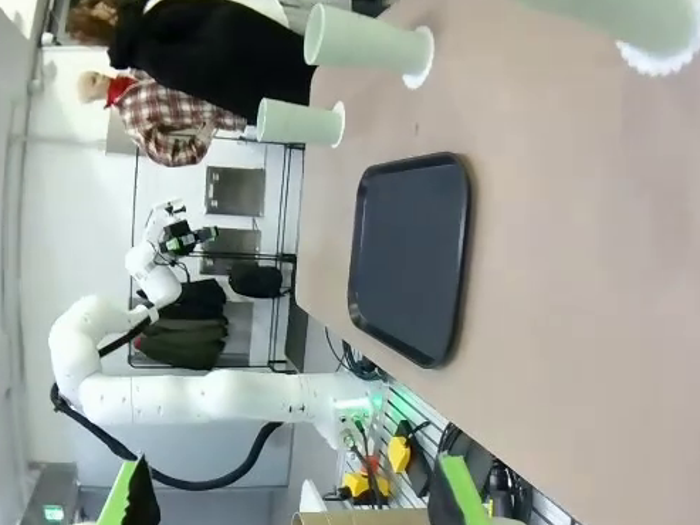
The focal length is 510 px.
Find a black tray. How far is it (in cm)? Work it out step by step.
Location: (405, 293)
Edges: (399, 353), (417, 158)
Size in pixels = sqrt((417 - 399)^2 + (353 - 158)^2) = 196 px
True size: about 26.6 cm
Depth = focal length * true size / size in pixels = 510 * 26.6 / 196 = 69.2 cm
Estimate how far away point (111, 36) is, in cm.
174.3
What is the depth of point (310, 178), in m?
1.17
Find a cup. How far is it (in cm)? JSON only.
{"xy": [341, 37], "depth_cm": 57.3}
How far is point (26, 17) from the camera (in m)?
3.00
